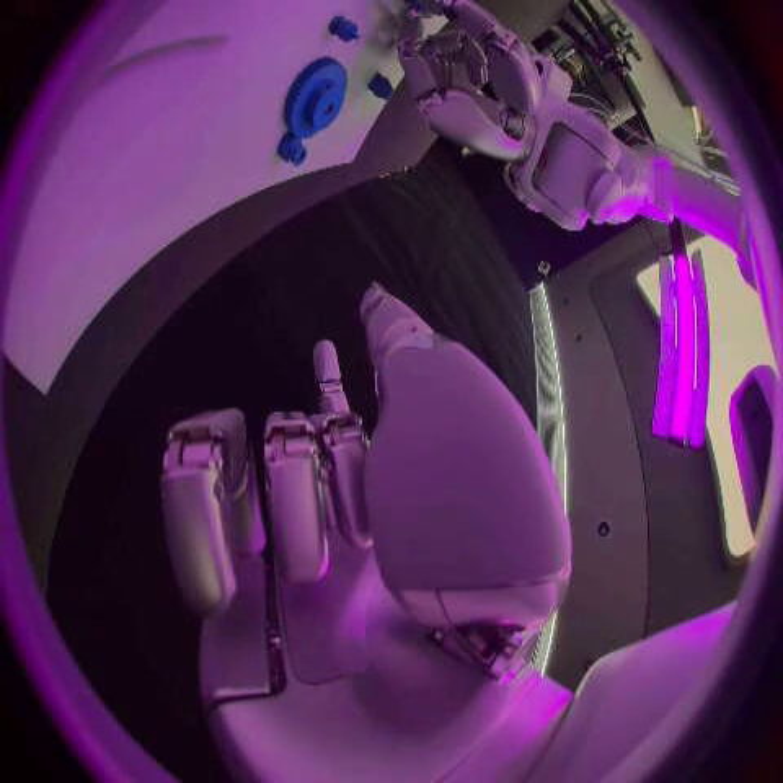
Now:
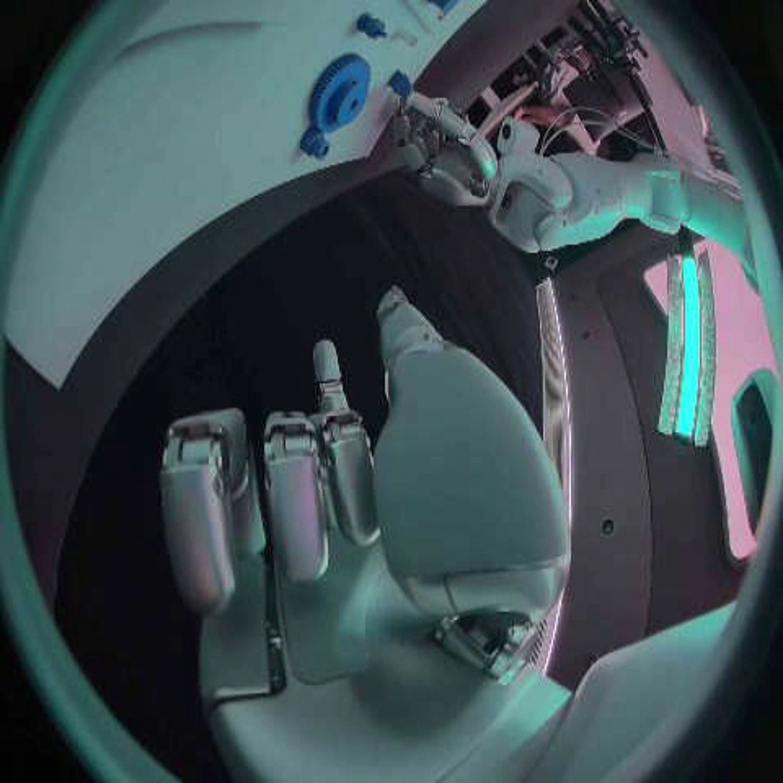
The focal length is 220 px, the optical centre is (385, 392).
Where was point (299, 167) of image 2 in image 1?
[279, 171]
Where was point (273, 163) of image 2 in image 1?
[252, 169]
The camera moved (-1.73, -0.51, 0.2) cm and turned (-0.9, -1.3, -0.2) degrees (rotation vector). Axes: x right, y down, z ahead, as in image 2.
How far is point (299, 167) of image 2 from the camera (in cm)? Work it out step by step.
Match in image 1: (279, 171)
Lens distortion: too large to triangulate
Estimated depth: about 15.3 cm
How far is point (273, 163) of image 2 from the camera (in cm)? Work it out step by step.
Match in image 1: (252, 169)
Lens distortion: too large to triangulate
Estimated depth: about 12.3 cm
